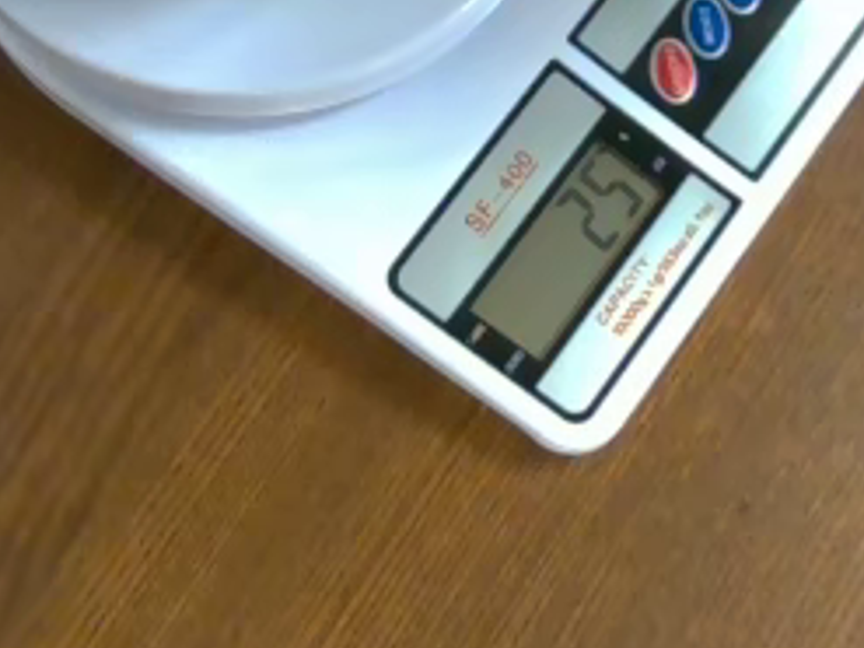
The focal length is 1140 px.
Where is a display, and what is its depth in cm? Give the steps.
Pixel: (599, 211)
Endpoints: (506, 334), (632, 166)
Span in pixels = sqrt((632 - 506)^2 + (334 - 166)^2) = 210 px
True span ≈ 5.0 cm
Depth = focal length * true span / span in pixels = 1140 * 5.0 / 210 = 27.1 cm
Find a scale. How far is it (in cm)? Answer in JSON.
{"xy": [498, 103], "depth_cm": 26.3}
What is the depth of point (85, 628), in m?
0.261
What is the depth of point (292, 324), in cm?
27.6
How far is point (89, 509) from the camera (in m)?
0.265
